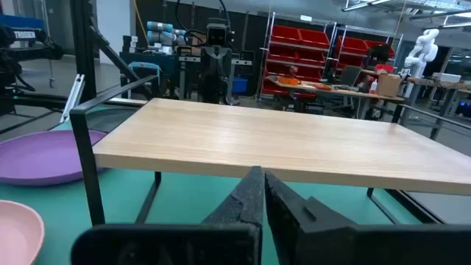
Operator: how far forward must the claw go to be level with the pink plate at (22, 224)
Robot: About 12.4 cm.
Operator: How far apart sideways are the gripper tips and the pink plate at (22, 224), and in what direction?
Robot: 26.1 cm left.
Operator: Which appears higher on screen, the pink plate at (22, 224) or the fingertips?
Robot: The fingertips.
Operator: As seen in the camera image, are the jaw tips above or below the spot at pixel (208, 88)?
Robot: Below.
